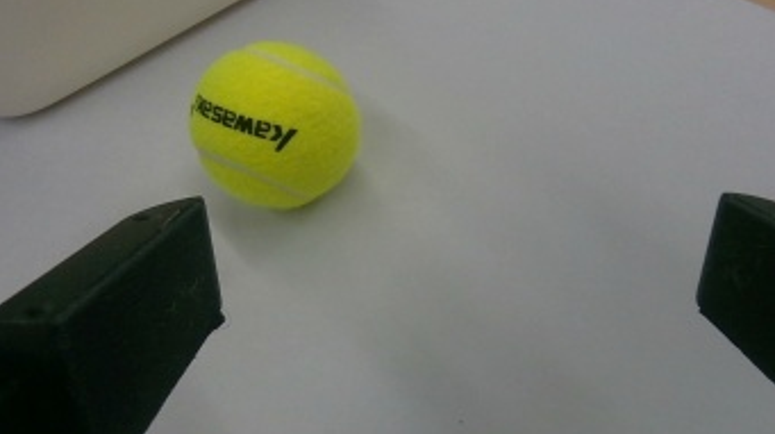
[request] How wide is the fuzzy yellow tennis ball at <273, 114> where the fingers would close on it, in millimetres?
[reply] 61 millimetres
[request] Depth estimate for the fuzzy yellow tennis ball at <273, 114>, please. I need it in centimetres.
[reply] 17.5 centimetres
